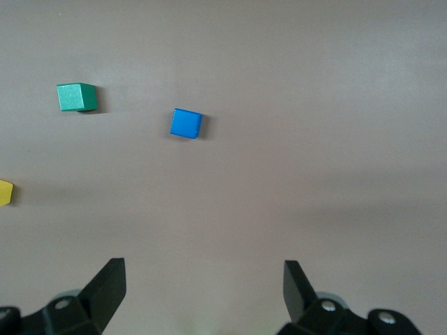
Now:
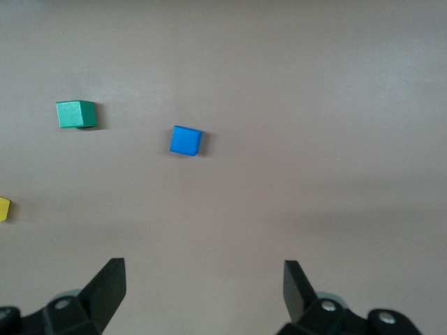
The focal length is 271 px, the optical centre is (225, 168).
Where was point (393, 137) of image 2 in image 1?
[393, 120]
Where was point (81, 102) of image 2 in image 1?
[81, 85]
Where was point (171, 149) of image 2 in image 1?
[172, 132]
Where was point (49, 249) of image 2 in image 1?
[52, 232]
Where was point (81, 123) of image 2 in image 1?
[82, 106]
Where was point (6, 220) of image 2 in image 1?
[10, 204]
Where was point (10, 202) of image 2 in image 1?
[13, 185]
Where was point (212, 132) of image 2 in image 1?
[212, 115]
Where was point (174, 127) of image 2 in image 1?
[175, 110]
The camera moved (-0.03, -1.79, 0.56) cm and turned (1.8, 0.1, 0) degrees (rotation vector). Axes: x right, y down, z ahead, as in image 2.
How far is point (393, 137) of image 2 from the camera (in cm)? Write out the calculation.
In image 1: (393, 120)
Lens distortion: small
Without the rotation = (393, 120) rotated by (-1.8, -0.1, 0) degrees = (392, 129)
Parallax in y = 129 - 137 = -8 px, too small to triangulate
Depth ≈ 53.5 cm
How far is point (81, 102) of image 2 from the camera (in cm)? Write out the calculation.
In image 1: (81, 85)
Lens distortion: small
Without the rotation = (81, 85) rotated by (-1.8, -0.1, 0) degrees = (82, 94)
Parallax in y = 94 - 102 = -8 px, too small to triangulate
Depth ≈ 51.5 cm
